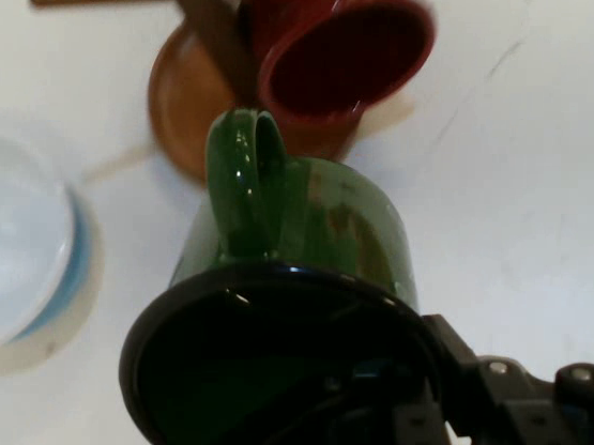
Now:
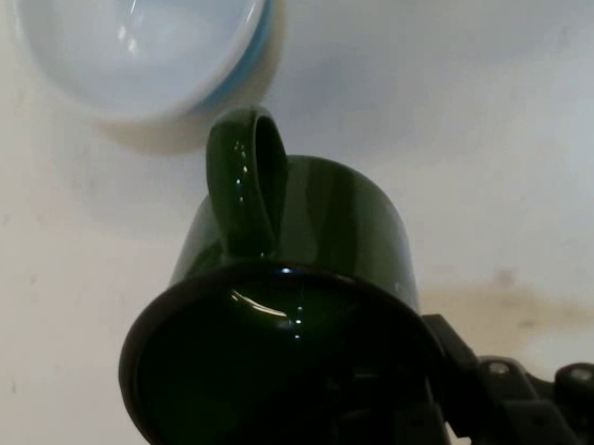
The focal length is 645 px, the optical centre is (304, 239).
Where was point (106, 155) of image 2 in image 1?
out of view
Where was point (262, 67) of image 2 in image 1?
[87, 297]
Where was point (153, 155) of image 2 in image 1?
out of view
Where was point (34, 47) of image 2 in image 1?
out of view
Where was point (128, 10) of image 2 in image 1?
out of view
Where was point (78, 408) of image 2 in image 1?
out of view
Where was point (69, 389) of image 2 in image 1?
out of view
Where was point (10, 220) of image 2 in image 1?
out of view
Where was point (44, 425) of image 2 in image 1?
out of view
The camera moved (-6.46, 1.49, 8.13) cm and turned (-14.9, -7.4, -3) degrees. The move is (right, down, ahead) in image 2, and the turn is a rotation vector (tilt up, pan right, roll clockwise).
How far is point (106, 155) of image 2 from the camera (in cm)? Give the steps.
Match in image 1: out of view, so can't triangulate
Depth by eye ≈ 40.6 cm
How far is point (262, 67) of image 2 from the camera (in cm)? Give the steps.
Match in image 1: (87, 297)
Lens distortion: small
Without the rotation = (87, 297) rotated by (14.9, 7.4, 3) degrees = (176, 120)
Shift in x = 176 − 262 = -86 px
Pixels from centre = 176 − 304 = -128 px
Depth = (focal length × move right − pixels from centre × move ahead) ÷ shift = (645 × (-6.46) − (-128) × 8.13) ÷ (-86) = (-4166.7 − (-1040.64)) ÷ (-86) = -3126.06 ÷ (-86) = 36.3 cm
